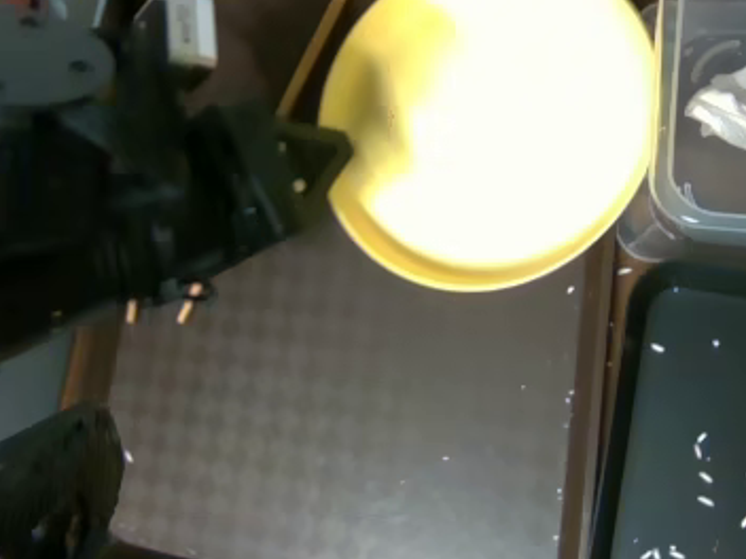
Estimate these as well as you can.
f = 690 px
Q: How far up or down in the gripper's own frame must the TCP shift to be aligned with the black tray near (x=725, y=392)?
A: 0.145 meters down.
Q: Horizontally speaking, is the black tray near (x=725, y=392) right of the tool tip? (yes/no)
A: Yes.
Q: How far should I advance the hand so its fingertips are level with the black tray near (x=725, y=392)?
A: 0.193 meters.
